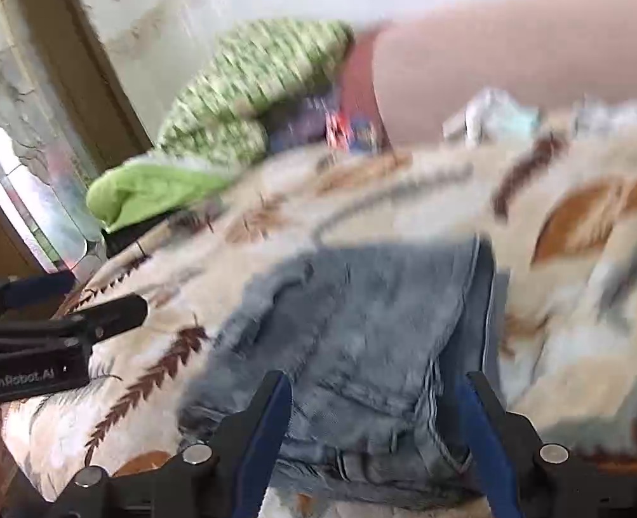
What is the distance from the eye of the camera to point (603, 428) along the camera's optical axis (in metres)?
0.15

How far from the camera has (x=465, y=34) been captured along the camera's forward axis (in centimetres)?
54.0

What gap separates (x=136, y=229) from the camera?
75.0 centimetres

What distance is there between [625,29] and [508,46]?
20.6 cm

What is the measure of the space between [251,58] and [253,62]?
0.02 metres

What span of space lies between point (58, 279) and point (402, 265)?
247mm

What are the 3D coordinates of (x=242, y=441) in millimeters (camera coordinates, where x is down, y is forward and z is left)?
(43, 84, 19)

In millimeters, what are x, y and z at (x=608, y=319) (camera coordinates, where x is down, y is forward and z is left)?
(37, 191, -179)

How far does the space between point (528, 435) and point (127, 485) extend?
0.09m

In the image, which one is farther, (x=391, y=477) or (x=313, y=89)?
(x=313, y=89)

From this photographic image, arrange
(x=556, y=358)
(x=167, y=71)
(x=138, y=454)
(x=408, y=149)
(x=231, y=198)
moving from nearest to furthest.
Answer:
(x=556, y=358), (x=138, y=454), (x=408, y=149), (x=231, y=198), (x=167, y=71)

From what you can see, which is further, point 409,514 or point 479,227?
point 479,227

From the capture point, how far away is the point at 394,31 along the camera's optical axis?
2.117 feet

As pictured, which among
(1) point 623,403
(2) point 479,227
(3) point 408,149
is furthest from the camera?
(3) point 408,149

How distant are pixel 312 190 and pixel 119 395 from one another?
412mm

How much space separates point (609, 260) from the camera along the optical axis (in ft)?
0.80

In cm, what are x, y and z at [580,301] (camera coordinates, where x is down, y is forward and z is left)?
(3.1, 23.9, -19.1)

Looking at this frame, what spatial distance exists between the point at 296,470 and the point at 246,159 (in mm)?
630

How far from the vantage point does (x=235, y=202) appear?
715 mm

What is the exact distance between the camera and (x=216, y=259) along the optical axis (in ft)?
1.82

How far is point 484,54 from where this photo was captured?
0.52 m

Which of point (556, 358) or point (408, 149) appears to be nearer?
point (556, 358)

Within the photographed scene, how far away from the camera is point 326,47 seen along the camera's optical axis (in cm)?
70.4
